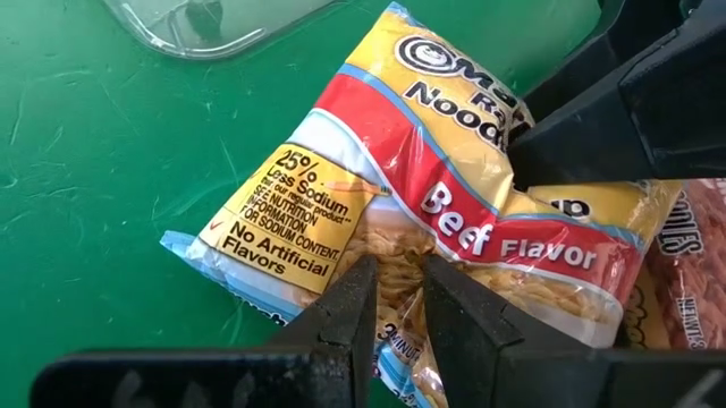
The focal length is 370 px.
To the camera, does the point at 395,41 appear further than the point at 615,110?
Yes

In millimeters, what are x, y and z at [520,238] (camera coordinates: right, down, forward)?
(40, 8, 96)

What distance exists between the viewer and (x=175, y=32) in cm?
12.6

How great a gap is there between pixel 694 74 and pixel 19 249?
0.547 ft

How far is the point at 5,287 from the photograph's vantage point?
9.6 cm

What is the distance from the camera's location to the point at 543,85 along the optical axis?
12.3 cm

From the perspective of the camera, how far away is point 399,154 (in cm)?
9.8

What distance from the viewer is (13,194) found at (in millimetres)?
103

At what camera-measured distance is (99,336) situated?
0.097 metres

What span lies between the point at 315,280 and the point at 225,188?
0.045 metres

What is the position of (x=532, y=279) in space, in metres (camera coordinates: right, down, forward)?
(0.043, 0.019, 0.095)

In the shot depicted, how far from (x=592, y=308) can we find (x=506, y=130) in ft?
0.173

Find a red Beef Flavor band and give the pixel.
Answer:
[454,215]

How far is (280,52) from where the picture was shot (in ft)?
0.435

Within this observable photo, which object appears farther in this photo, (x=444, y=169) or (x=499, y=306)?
(x=444, y=169)

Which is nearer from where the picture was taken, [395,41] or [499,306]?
[499,306]

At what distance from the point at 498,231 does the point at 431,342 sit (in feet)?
0.110

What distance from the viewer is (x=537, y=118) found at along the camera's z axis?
0.127m
